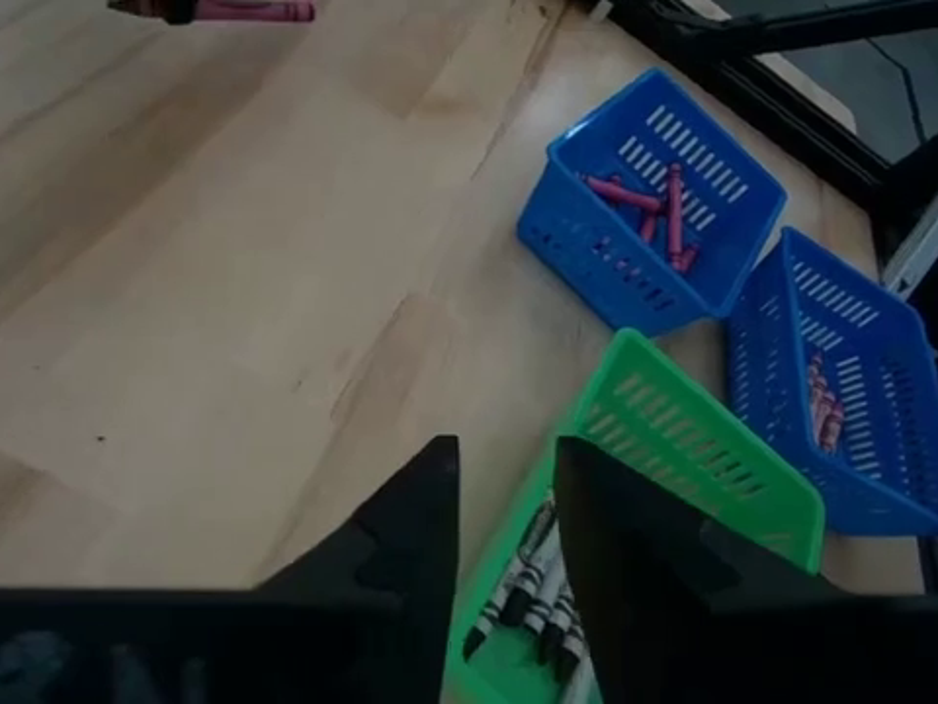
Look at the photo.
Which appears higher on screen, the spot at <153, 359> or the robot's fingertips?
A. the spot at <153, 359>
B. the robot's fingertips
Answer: A. the spot at <153, 359>
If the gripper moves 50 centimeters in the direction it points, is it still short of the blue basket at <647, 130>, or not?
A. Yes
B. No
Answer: B. No
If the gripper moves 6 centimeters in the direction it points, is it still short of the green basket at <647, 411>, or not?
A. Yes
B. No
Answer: A. Yes
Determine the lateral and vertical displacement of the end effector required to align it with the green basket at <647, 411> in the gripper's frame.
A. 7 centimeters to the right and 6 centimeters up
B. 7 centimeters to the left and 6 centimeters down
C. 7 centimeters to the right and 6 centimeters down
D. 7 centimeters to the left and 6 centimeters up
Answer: C. 7 centimeters to the right and 6 centimeters down
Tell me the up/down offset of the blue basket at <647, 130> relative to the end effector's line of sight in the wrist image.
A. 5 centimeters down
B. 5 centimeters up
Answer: B. 5 centimeters up
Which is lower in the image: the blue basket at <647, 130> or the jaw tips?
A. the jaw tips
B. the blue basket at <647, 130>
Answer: A. the jaw tips
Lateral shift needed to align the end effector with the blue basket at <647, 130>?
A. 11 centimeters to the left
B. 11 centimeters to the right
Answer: B. 11 centimeters to the right
